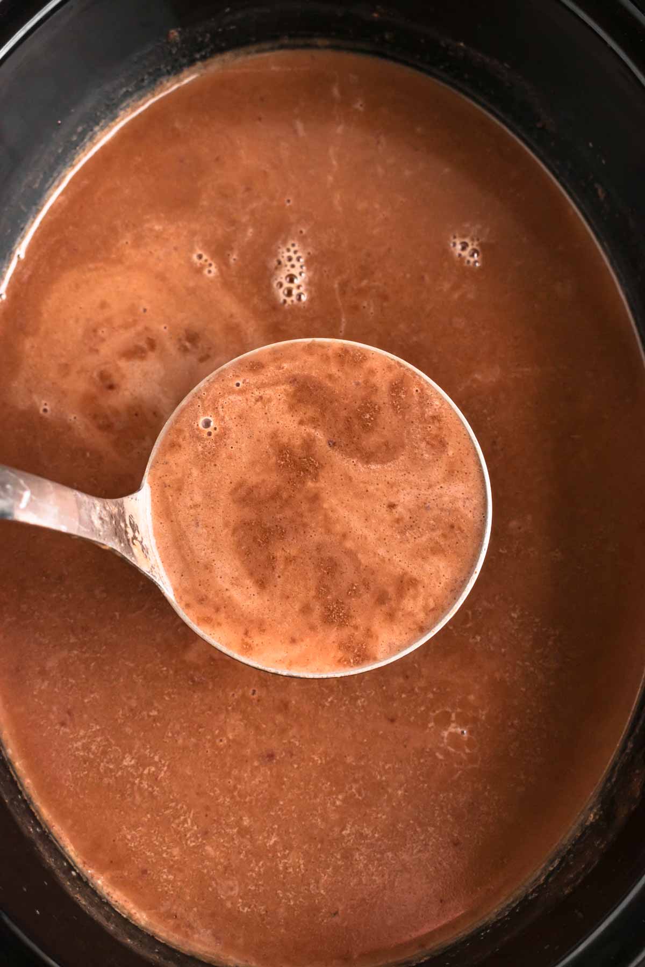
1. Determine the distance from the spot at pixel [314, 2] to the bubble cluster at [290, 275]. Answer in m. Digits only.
0.087
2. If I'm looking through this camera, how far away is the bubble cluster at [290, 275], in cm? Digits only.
33.6
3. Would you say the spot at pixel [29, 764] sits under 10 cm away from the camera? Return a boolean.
False
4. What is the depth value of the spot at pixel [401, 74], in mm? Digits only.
352
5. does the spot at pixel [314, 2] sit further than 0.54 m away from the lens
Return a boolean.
False
